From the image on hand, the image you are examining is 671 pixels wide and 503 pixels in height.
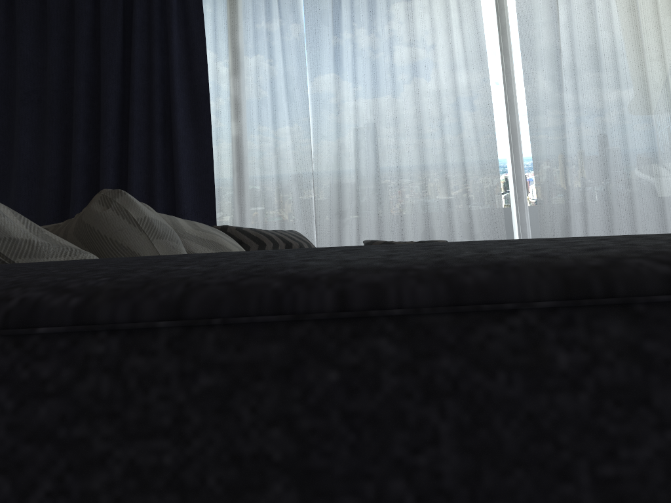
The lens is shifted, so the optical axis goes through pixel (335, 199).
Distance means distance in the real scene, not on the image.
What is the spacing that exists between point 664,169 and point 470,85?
1.20 m

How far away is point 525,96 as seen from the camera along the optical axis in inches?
134

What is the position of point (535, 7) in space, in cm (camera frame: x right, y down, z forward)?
(120, -116, 348)

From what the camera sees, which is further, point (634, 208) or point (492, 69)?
point (492, 69)

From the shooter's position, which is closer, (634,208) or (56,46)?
(634,208)

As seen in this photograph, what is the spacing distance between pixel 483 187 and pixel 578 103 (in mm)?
729

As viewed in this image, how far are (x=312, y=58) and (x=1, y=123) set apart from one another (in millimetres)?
2026

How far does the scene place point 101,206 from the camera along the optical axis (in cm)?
78

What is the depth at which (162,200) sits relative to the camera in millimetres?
3525

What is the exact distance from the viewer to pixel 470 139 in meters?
3.48

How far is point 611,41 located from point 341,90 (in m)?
1.61

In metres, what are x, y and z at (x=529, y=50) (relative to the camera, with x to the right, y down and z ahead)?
(1.15, -0.89, 3.43)

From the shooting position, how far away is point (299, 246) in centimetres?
258

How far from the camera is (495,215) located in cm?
339

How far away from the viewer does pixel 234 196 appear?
11.8 feet

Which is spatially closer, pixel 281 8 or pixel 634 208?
pixel 634 208

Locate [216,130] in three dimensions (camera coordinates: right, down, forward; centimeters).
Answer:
(-74, -43, 361)

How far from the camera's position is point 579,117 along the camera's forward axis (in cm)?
335

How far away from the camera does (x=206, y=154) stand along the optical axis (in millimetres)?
3543

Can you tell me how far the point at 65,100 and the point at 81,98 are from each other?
6.1 inches

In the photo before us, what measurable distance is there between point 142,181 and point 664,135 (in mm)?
3092
